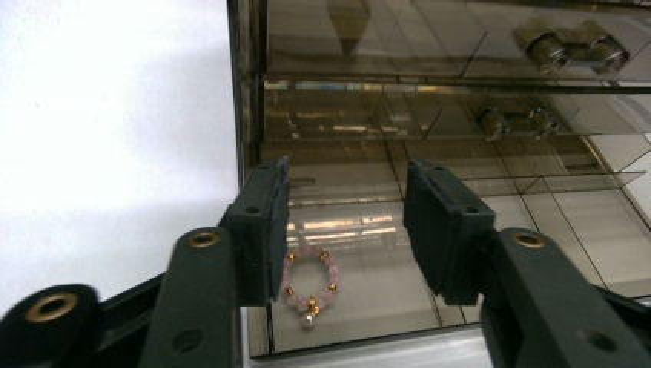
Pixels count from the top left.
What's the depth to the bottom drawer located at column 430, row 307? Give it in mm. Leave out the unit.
144
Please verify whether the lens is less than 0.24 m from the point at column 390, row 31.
yes
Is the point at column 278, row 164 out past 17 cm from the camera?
no
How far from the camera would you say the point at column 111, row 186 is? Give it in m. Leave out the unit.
0.154
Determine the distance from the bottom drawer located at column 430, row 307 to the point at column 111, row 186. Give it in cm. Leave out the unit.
15.5
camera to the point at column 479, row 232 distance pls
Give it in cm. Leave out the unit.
7.6
